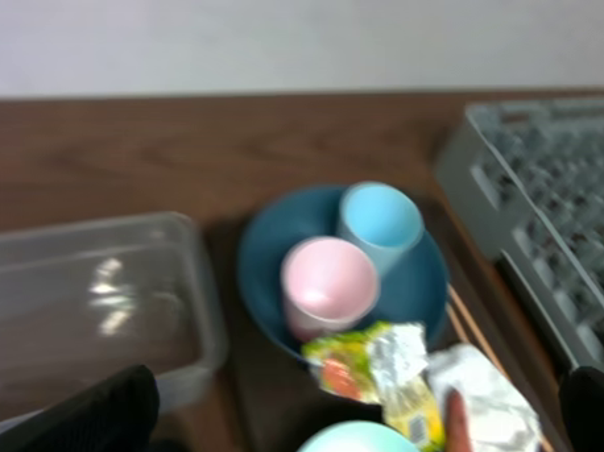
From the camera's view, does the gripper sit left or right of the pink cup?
Right.
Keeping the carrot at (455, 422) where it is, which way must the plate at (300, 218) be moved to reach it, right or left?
Right.
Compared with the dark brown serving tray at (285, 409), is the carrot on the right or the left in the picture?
Right.
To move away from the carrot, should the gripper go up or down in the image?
Up.
